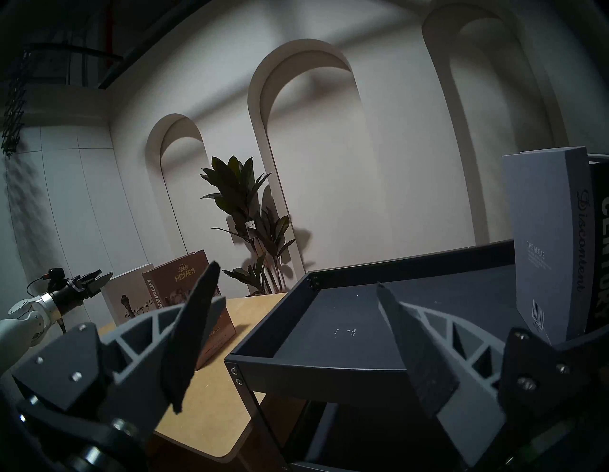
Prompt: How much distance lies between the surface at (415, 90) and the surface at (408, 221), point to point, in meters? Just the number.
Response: 0.82

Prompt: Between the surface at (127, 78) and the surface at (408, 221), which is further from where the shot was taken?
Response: surface at (127, 78)

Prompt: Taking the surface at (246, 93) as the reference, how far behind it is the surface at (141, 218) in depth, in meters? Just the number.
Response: 0.65

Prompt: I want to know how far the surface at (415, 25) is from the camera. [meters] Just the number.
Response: 1.17

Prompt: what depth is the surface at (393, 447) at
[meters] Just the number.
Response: 0.37

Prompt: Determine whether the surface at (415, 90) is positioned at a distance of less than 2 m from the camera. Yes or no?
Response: Yes.

